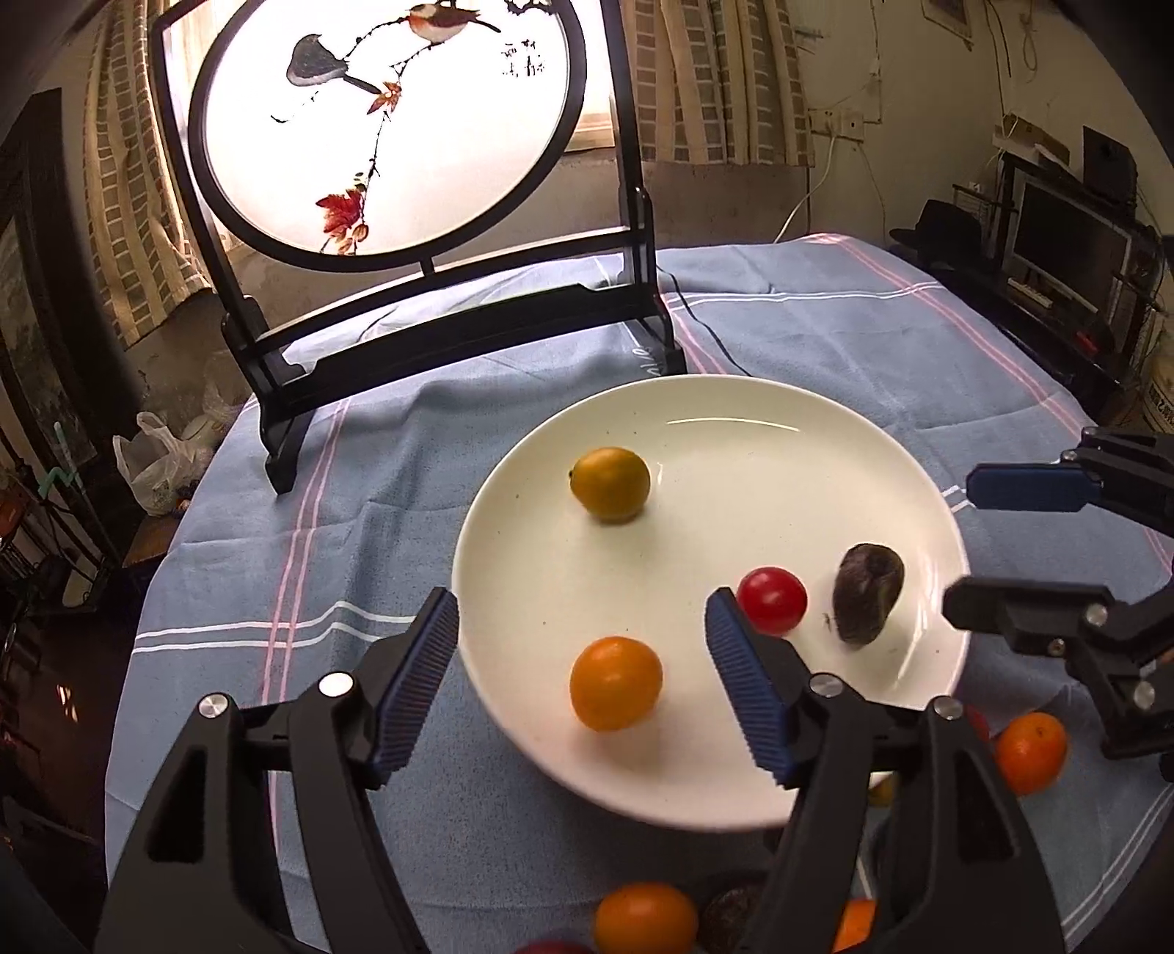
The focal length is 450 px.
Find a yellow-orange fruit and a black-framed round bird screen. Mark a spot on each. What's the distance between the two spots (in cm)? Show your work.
Yellow-orange fruit: at (611, 485), depth ≈ 22.7 cm
Black-framed round bird screen: at (412, 147), depth ≈ 23.9 cm
Difference across the image ≈ 27.5 cm
Depth difference = 23.9 − 22.7 = 1.2 cm
Total distance = √(difference across the image² + depth difference²) = √(27.5² + 1.2²) = 27.5 cm
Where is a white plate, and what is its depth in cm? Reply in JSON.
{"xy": [734, 426], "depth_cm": 27.3}
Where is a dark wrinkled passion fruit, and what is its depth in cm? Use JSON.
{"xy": [868, 593], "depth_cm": 14.9}
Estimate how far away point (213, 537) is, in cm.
27.3
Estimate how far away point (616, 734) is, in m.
0.163
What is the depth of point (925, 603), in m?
0.166
